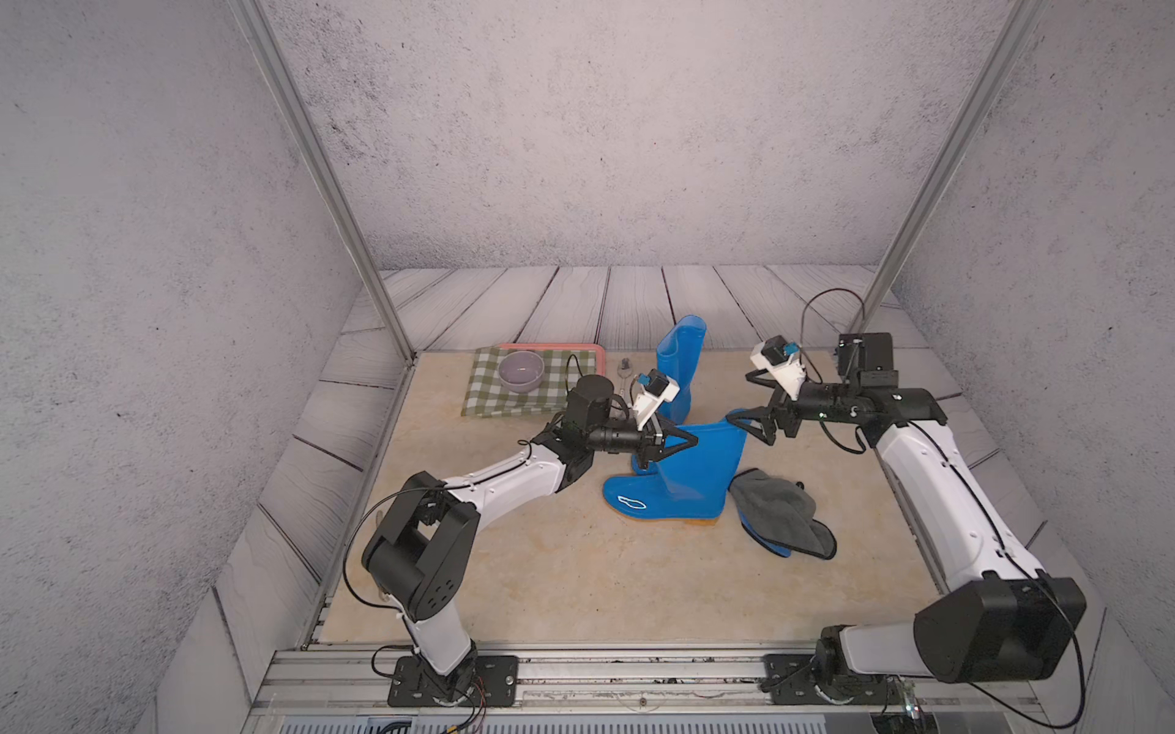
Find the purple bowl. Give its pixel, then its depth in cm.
(518, 372), 114.2 cm
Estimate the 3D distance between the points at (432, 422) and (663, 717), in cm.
75.5
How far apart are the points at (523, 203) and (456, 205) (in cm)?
13.9
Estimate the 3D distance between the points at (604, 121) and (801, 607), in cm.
94.8
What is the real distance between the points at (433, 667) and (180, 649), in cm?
32.7
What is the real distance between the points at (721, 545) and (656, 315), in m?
0.577
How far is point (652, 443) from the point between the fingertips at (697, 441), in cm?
9.7
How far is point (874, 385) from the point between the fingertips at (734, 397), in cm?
20.8
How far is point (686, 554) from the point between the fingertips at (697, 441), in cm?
26.3
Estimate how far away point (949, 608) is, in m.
0.427
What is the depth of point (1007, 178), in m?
0.767
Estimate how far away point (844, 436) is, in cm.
106.8
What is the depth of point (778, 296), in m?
1.155
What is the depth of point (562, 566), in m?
0.869
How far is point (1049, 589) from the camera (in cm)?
39.9
